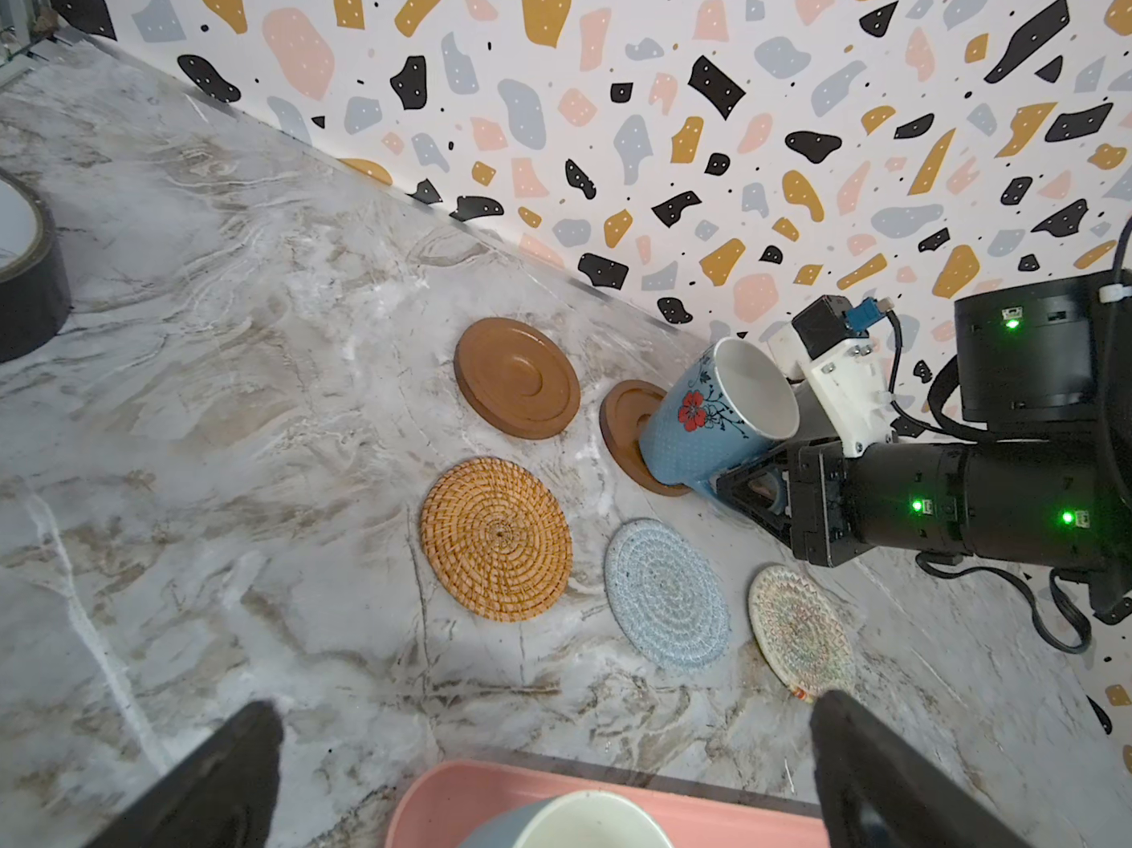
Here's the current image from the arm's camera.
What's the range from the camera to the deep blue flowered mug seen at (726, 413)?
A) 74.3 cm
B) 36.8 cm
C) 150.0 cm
B
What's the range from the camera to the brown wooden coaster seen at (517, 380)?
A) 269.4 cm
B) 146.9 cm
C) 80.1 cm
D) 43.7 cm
D
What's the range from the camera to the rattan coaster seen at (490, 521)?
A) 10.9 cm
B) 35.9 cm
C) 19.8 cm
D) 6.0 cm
B
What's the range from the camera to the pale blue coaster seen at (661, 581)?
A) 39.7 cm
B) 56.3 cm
A
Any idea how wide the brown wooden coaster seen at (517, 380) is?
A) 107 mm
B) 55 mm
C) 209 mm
A
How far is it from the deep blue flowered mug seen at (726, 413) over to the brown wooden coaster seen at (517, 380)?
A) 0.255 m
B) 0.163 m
B
